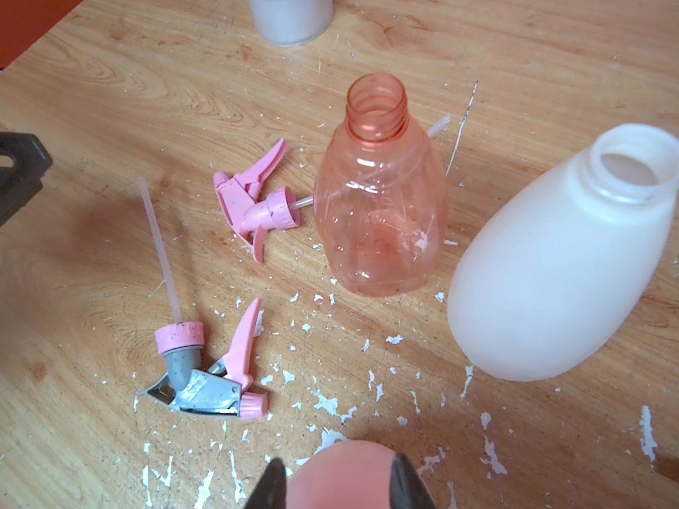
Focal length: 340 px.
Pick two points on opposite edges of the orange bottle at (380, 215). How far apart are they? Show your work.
Actual size ≈ 12.6 cm
Opposite edges: (380, 73), (380, 296)
Size in pixels = 296 − 73 = 223 px
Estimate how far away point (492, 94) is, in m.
0.32
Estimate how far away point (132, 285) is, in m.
0.28
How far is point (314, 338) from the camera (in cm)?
24.8
